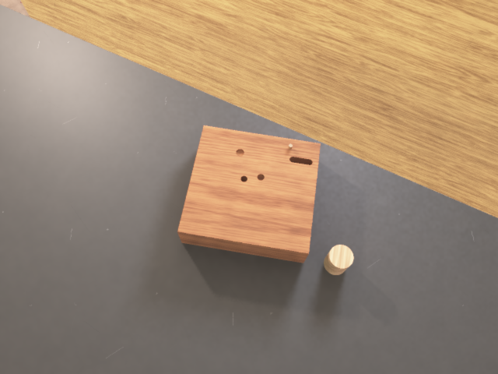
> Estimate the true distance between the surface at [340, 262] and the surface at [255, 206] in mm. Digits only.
147
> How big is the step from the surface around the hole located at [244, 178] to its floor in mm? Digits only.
19
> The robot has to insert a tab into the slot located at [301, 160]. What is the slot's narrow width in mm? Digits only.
10
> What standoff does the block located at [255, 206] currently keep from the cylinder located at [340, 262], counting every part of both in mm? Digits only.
31
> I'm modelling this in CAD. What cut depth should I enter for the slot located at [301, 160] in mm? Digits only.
15
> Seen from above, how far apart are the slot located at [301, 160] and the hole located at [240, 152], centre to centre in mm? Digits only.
97
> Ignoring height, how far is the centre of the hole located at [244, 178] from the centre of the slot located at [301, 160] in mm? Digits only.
96
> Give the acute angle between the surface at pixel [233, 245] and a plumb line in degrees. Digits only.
1
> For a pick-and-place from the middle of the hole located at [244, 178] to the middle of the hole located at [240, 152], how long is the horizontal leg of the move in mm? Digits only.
47
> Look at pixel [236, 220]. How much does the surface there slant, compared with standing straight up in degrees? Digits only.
90
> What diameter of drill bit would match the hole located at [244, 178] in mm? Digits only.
11
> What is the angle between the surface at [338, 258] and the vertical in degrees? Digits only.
90
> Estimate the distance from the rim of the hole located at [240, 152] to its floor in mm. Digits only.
4
